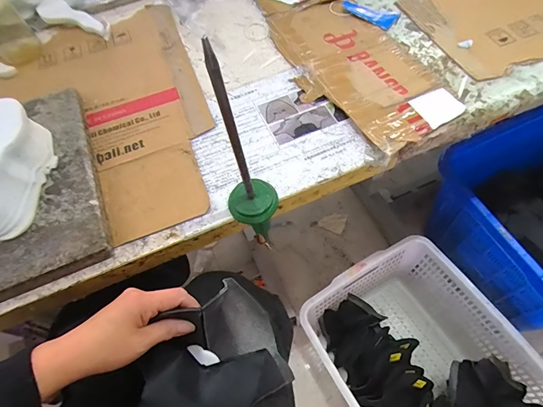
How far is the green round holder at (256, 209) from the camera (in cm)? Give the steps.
Endpoints: (268, 183), (268, 247)
Real span: about 8.3 cm
Span in pixels = 247 - 183 = 64 px
Focal length: about 350 px
Depth = focal length * real span / span in pixels = 350 * 8.3 / 64 = 45.4 cm
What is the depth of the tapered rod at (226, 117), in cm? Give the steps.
Endpoints: (204, 36), (250, 199)
Real span: about 16.8 cm
Span in pixels = sqrt((250 - 204)^2 + (199 - 36)^2) = 169 px
Depth = focal length * real span / span in pixels = 350 * 16.8 / 169 = 34.8 cm
